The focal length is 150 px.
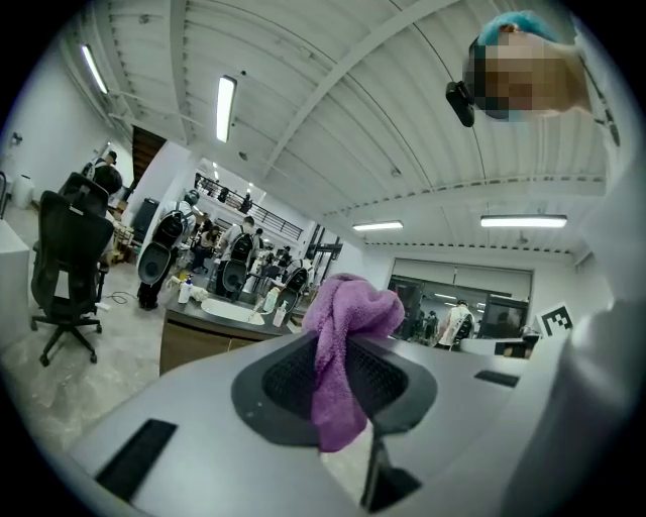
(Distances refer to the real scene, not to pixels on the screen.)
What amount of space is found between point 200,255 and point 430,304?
5.558m

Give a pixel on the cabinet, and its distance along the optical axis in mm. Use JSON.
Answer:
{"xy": [197, 343], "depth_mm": 634}

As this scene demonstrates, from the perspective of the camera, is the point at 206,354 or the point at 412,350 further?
the point at 206,354

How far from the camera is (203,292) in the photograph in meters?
0.831

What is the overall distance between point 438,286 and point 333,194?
3.358 m

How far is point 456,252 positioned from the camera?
295.4 centimetres

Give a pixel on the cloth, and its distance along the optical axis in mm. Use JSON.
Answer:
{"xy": [343, 347], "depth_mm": 93}

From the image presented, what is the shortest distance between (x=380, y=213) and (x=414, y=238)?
1.311m

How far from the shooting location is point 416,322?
3.432 m

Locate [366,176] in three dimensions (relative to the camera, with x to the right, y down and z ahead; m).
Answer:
(0.635, -1.273, 2.165)

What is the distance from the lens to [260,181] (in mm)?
3042

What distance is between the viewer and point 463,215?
1.971 metres

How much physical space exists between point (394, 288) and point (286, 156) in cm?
415.8

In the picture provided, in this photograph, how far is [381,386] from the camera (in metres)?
0.061

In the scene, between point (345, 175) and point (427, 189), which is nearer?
point (427, 189)

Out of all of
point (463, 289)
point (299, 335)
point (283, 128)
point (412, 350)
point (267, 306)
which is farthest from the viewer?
point (463, 289)

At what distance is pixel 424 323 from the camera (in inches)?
129.44

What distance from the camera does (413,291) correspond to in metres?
3.742

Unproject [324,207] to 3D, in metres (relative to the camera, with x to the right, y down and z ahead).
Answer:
(-0.037, -1.269, 3.717)
